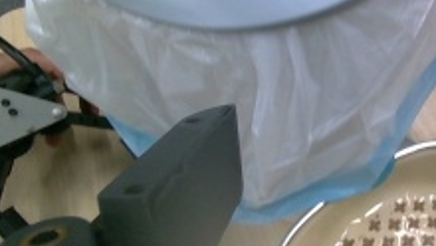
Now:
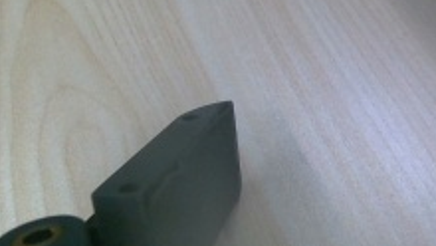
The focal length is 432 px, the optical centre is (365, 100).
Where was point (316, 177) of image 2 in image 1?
out of view
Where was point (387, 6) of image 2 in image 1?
out of view
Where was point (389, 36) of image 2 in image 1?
out of view
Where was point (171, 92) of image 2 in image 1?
out of view
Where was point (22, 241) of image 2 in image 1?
on the gripper
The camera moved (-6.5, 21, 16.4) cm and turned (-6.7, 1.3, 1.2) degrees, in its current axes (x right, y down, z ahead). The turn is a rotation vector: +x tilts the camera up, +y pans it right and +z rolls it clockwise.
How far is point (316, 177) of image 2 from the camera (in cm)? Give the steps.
In image 1: out of view, so can't triangulate
Depth ~ 10.4 cm
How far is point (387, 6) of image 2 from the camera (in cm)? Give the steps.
In image 1: out of view, so can't triangulate
Depth ~ 13.0 cm
